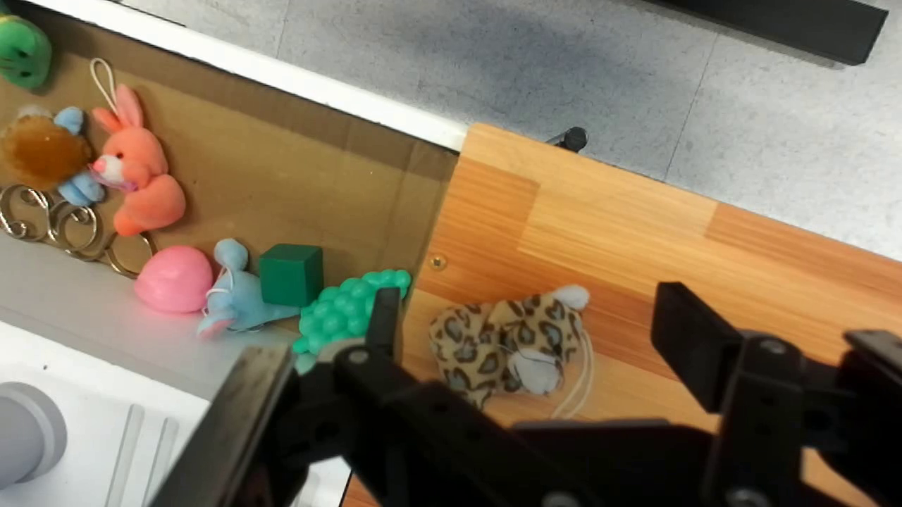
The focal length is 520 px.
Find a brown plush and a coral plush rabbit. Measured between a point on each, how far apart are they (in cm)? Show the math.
Brown plush: pixel (45, 153), depth ~ 30.7 cm
Coral plush rabbit: pixel (130, 167), depth ~ 29.6 cm
Offset in the image plane ~ 5.8 cm
Depth offset = 30.7 - 29.6 = 1.1 cm
Distance = sqrt(offset in the image plane**2 + depth offset**2) = sqrt(5.8**2 + 1.1**2) = 5.9 cm
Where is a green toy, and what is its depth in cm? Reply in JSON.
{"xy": [336, 315], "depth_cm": 30.0}
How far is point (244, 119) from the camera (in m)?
0.310
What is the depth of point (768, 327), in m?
0.205
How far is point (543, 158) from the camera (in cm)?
20.9
